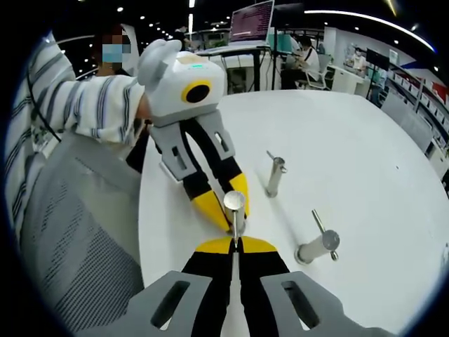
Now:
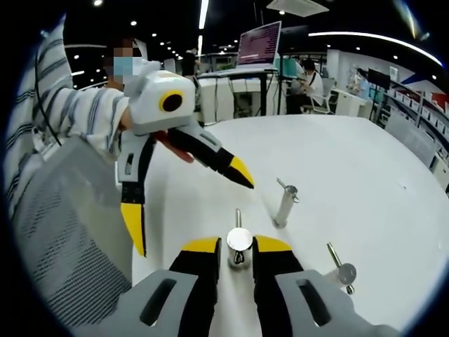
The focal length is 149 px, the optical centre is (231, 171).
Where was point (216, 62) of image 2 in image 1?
[208, 39]
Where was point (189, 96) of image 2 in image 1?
moved
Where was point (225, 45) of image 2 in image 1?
[217, 21]
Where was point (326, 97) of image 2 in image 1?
[322, 73]
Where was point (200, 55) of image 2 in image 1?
[192, 32]
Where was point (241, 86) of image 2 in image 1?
[234, 61]
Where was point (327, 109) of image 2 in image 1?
[323, 84]
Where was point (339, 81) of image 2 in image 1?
[336, 58]
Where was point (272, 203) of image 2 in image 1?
[264, 175]
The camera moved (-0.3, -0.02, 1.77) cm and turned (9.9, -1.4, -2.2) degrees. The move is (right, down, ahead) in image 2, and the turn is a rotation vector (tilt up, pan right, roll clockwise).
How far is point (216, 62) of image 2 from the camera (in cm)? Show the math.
Same point in image 1: (208, 39)
Lens distortion: too large to triangulate
Depth by eye ~ 419.7 cm
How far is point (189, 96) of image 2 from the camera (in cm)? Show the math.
Same point in image 1: it moved, so can't triangulate
Depth by eye ~ 14.0 cm
